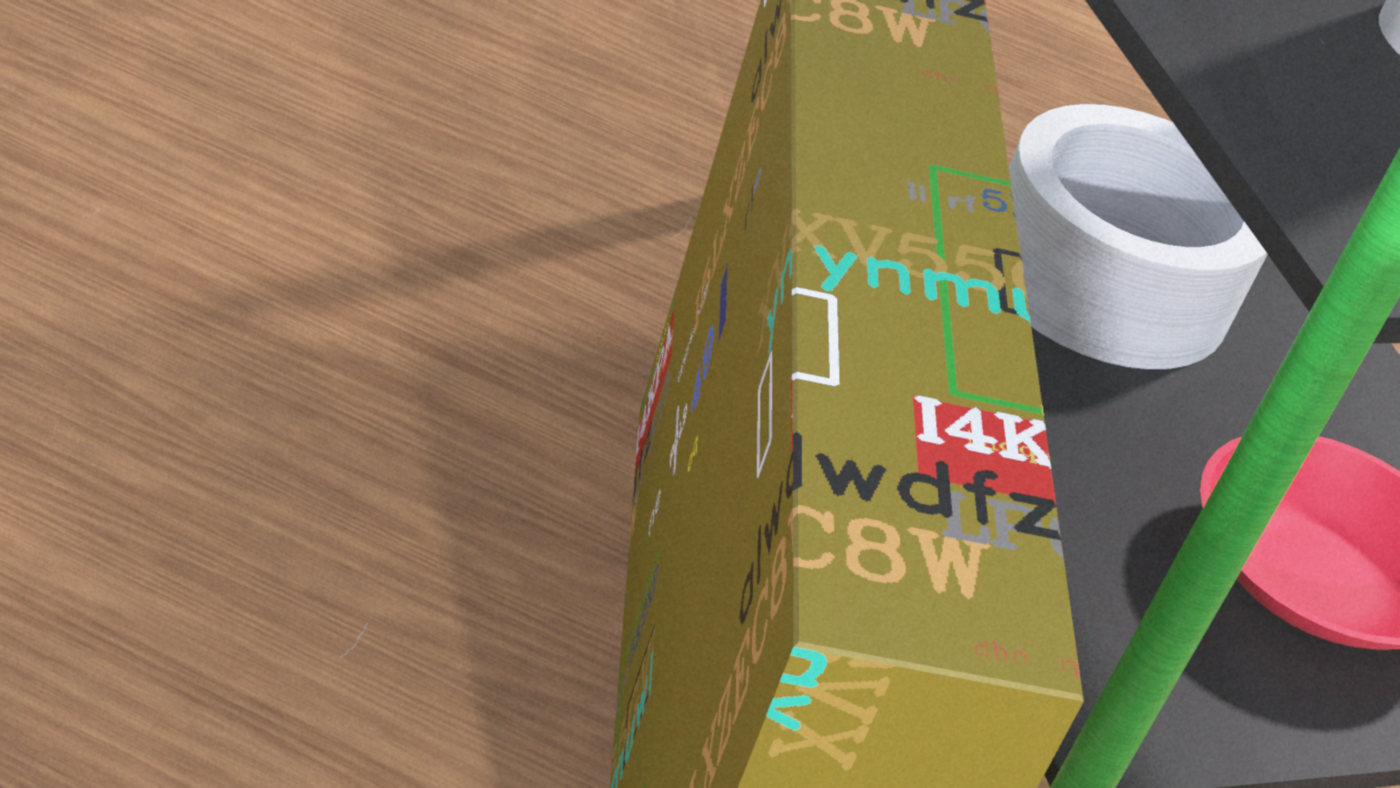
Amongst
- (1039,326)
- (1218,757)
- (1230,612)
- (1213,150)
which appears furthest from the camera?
(1039,326)

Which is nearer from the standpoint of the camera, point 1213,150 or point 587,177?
point 1213,150

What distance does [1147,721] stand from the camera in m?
0.590

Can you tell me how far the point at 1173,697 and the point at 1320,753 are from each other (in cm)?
4.8

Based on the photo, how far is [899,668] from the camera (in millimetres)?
385

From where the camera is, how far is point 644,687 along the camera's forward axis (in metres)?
0.569

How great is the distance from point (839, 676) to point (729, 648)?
0.065m

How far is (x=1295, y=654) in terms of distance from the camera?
2.280 feet

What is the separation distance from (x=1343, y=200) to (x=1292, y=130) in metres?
0.030

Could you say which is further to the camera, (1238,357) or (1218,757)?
(1238,357)

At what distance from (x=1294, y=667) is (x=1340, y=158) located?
0.199 meters

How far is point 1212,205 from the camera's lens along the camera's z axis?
825mm

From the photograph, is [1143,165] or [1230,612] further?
[1143,165]

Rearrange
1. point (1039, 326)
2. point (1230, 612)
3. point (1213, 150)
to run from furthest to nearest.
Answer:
point (1039, 326)
point (1230, 612)
point (1213, 150)

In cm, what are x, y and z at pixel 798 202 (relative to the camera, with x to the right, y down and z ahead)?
(2.2, -4.4, 48.5)

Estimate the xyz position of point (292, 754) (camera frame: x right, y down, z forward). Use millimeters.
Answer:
(-111, 98, 583)

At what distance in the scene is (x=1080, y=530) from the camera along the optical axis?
71.6 centimetres

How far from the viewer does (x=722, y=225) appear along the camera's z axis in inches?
23.70

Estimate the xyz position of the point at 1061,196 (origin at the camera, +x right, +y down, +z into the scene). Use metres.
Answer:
(0.132, -0.072, 0.778)

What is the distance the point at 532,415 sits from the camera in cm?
70.9

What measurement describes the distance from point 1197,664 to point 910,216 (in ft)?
0.829

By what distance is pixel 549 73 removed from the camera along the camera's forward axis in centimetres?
86.5

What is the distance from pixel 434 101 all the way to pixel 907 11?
31.1cm
